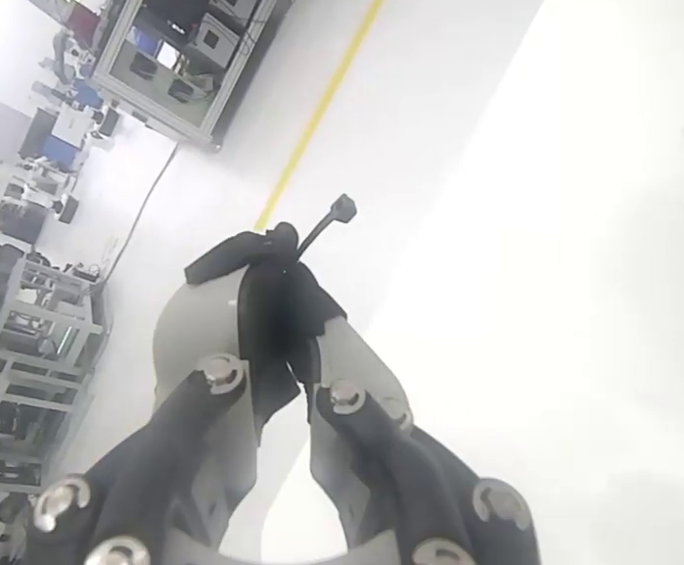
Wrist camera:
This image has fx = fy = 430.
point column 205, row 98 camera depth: 299 cm
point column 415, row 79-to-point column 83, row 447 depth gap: 124 cm
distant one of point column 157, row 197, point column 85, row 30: Point column 157, row 197
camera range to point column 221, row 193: 279 cm
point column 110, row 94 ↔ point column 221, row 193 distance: 96 cm
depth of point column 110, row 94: 265 cm
